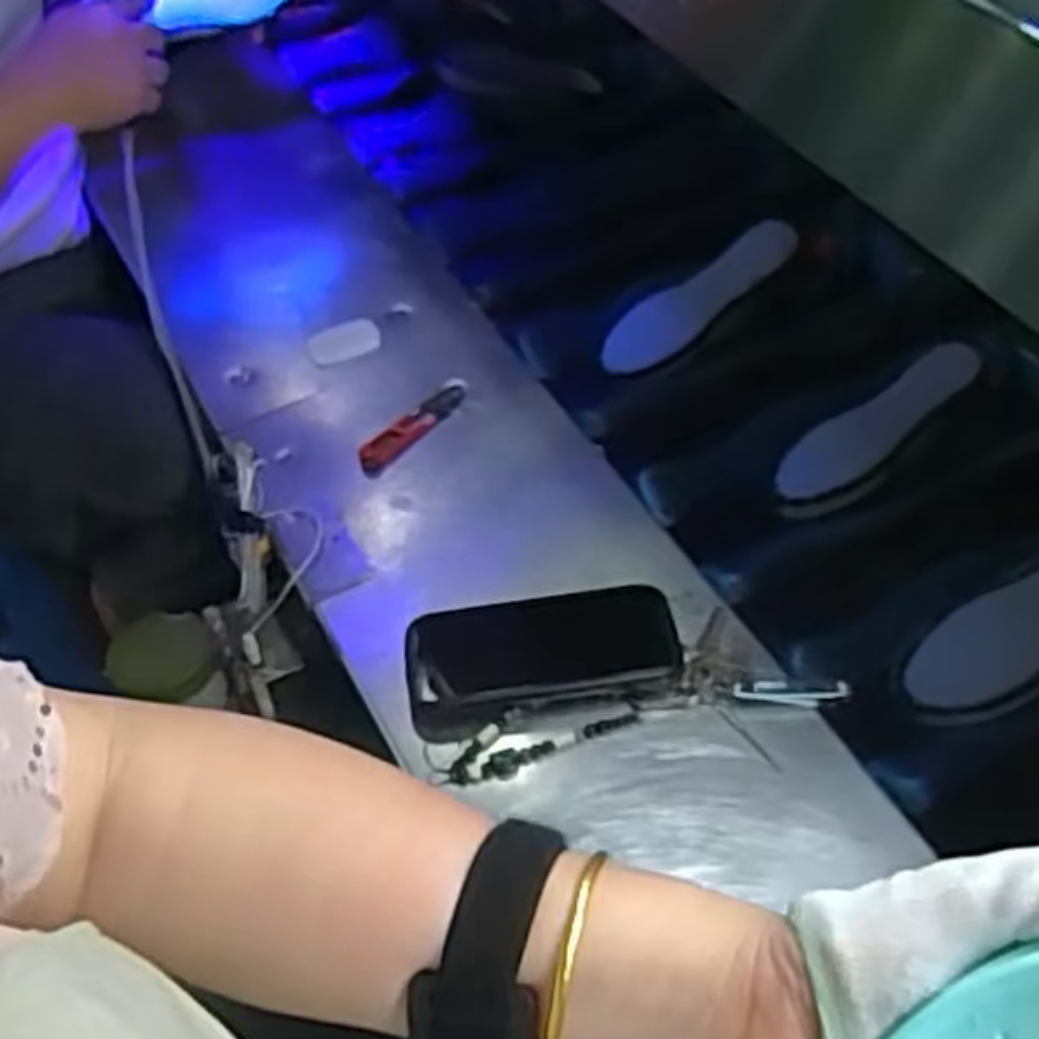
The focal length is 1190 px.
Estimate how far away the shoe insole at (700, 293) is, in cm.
97.1
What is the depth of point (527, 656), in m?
0.73
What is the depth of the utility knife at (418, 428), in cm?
88.8
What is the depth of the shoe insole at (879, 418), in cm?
88.3
